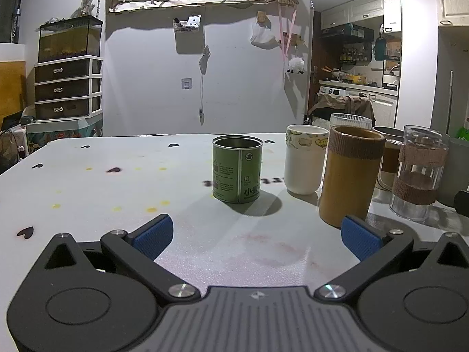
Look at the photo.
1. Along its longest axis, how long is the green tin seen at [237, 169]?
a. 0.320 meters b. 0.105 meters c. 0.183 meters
b
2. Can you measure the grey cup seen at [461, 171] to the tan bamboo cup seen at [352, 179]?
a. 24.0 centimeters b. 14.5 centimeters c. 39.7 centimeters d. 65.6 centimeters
a
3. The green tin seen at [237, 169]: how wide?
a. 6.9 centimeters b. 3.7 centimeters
a
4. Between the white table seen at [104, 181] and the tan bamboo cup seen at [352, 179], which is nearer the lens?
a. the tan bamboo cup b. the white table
a
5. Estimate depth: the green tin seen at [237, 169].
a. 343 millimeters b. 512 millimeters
a
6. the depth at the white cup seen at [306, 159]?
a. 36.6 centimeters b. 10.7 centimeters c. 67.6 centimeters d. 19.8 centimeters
a
